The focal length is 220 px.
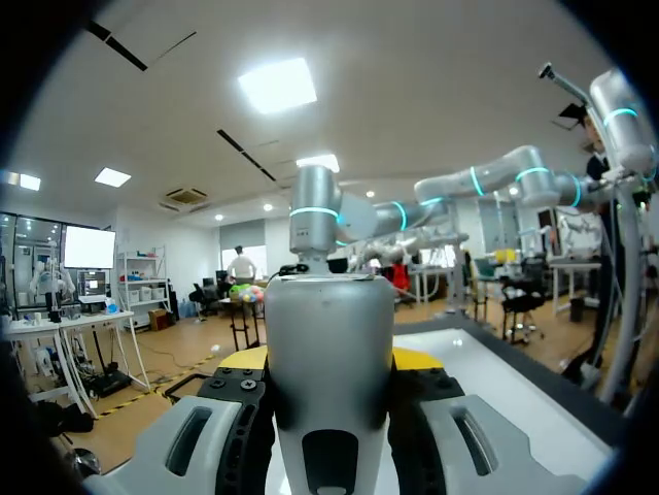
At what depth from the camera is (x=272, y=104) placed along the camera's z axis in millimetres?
1645

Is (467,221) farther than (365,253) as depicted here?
Yes

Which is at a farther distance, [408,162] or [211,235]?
[211,235]

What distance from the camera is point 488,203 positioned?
14.446 ft

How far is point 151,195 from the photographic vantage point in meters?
2.885

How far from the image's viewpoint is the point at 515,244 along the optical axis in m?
3.746

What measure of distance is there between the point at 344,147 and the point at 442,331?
282.4cm

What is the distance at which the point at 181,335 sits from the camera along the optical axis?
287.3 centimetres

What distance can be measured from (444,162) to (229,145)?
3.415m

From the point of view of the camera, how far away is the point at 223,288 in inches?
177.41

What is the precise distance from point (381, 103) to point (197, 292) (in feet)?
15.866

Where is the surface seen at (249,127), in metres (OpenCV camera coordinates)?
(-0.958, -1.439, 2.023)

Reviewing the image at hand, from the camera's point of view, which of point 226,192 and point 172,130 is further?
point 226,192

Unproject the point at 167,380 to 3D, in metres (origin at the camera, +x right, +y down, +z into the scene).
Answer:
(-1.647, 1.229, 1.401)

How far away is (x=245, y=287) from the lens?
7.445 feet

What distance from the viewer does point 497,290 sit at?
3237mm

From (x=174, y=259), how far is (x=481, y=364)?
559.2 centimetres
